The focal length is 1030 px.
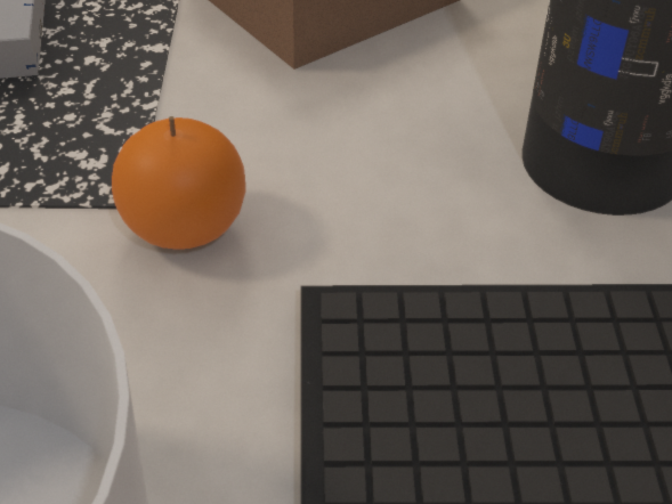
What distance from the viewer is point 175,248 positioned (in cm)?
50.0

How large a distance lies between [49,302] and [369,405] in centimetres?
14.0

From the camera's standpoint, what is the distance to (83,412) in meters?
0.411

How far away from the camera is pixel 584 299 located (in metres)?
0.476

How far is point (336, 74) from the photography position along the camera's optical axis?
0.629 m

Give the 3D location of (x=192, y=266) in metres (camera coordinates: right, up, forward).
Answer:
(-0.072, -0.007, 0.510)

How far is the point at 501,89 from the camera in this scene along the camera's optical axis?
2.035ft

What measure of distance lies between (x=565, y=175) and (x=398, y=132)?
102 mm

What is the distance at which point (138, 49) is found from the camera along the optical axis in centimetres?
64.3

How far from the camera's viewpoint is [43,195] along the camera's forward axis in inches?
21.39

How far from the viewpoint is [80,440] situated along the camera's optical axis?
43.0 cm

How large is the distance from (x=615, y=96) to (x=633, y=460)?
176 mm

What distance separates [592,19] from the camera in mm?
475

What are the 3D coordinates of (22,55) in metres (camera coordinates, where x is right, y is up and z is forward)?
(-0.188, 0.118, 0.609)

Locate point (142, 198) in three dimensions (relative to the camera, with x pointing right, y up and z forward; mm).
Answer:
(-91, 25, 479)
